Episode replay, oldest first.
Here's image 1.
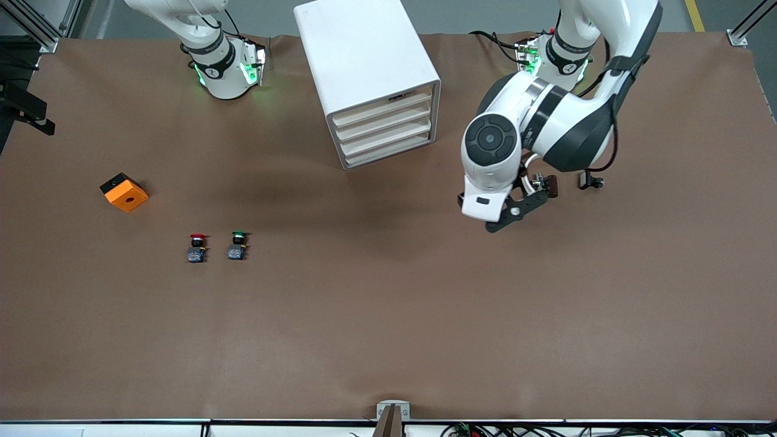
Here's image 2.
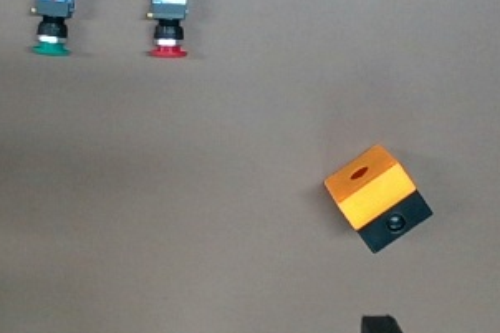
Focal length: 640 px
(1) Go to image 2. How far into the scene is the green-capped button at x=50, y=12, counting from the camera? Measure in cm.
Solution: 62.2
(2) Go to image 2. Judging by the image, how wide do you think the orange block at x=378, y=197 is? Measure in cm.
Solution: 7.5
